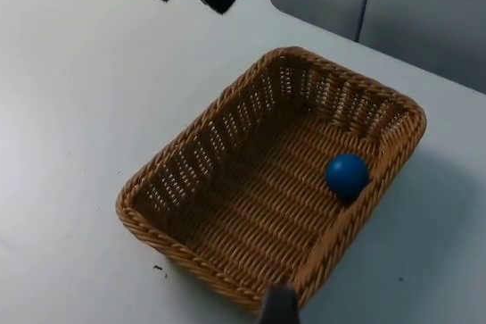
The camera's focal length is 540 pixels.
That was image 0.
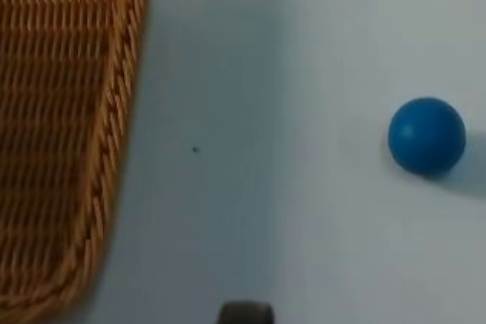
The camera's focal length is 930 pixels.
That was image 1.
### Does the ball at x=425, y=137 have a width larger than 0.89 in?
yes

